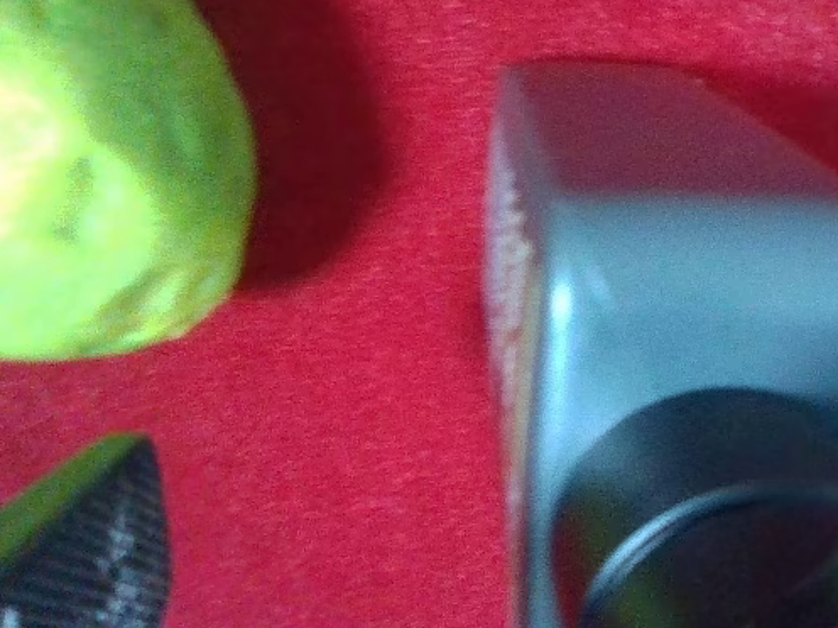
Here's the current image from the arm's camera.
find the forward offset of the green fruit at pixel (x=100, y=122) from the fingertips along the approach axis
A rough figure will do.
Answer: 3 cm
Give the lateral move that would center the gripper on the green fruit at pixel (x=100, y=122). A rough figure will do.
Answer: Left 6 cm
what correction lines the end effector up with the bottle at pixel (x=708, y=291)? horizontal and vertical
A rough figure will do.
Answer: Right 1 cm, then up 3 cm
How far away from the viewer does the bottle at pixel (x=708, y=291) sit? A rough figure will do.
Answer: 9 cm
